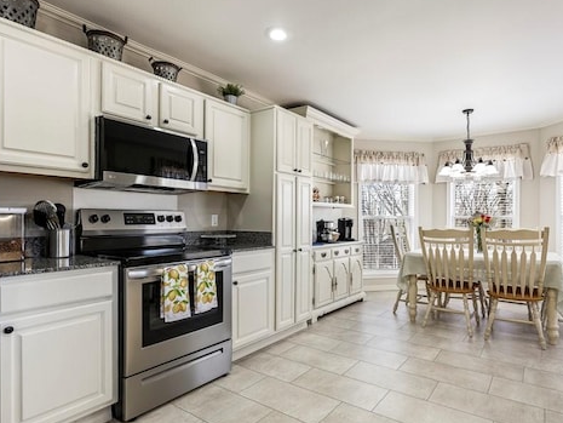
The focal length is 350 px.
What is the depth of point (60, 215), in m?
2.184
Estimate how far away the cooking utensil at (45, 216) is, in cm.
210.5
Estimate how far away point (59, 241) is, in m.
2.100
